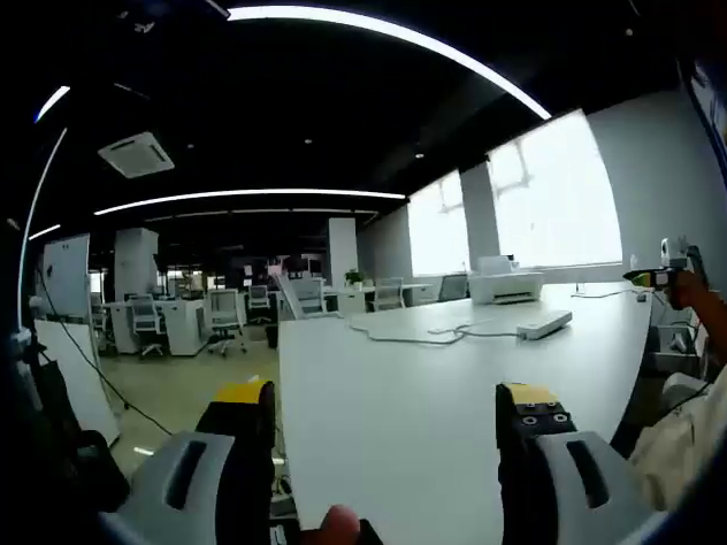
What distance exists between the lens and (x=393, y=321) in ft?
3.254

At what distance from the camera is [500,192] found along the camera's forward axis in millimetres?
2937

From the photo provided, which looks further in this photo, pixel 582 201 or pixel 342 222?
pixel 342 222

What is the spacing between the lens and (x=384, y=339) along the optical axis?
69.1cm

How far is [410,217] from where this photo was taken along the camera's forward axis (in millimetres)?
5195

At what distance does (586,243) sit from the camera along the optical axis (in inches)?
71.56

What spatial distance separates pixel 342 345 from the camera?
671mm

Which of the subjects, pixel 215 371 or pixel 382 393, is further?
pixel 215 371

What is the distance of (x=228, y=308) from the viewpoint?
3.105 meters

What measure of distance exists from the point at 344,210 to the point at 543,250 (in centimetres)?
462.6

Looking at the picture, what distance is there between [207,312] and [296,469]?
3.520m

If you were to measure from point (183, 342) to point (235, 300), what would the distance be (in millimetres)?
1037

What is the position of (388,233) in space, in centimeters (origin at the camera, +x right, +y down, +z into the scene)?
(62.6, -98.2, 608.4)

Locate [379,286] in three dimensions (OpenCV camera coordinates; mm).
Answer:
(229, 211, 3554)

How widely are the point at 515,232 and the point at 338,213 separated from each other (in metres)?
4.504

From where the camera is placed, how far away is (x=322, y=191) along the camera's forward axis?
4.294 meters

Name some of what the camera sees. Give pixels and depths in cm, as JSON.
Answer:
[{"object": "white table", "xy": [399, 389], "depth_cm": 35.9}, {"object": "white printer", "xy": [505, 281], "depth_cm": 115.0}, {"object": "white power strip", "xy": [544, 325], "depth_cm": 47.4}]
